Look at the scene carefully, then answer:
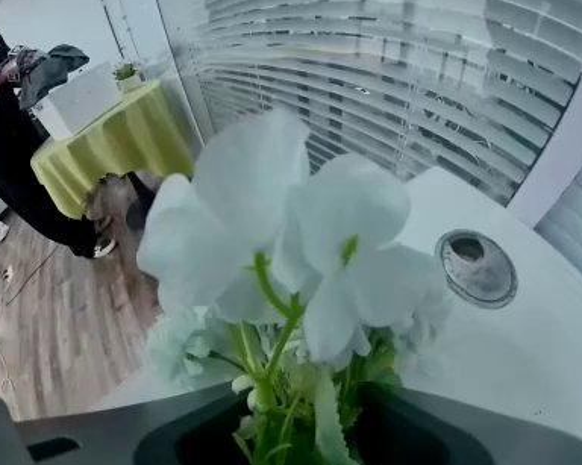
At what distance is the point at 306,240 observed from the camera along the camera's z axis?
81mm

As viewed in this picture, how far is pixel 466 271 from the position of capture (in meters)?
0.135

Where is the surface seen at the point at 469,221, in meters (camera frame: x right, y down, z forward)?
(0.150, -0.015, 0.164)

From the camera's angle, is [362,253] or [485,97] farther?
[485,97]

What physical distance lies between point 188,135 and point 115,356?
3.881 feet

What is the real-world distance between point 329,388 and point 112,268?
1.677m

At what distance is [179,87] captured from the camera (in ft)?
2.926

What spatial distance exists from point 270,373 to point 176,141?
1.389m

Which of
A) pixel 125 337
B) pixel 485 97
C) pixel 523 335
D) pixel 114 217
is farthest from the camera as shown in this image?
pixel 114 217

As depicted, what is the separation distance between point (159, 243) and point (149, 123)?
1.252m

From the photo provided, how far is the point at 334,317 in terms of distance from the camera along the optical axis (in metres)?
0.077

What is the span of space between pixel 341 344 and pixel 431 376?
7.2cm

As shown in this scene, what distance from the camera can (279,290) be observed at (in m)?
0.081

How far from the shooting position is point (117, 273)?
124.9 cm

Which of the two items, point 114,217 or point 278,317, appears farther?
point 114,217

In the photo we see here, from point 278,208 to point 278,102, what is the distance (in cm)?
43.2

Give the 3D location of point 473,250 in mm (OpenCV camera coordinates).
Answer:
(140, 9, 145)

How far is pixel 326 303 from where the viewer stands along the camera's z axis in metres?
0.078

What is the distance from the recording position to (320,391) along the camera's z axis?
6.9 centimetres

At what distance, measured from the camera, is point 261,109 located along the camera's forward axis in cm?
50.4

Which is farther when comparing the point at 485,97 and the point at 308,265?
the point at 485,97

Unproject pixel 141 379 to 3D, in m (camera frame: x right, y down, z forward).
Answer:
(-0.094, 0.084, 0.109)

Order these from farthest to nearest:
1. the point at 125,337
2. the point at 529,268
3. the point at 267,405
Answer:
the point at 125,337 → the point at 529,268 → the point at 267,405
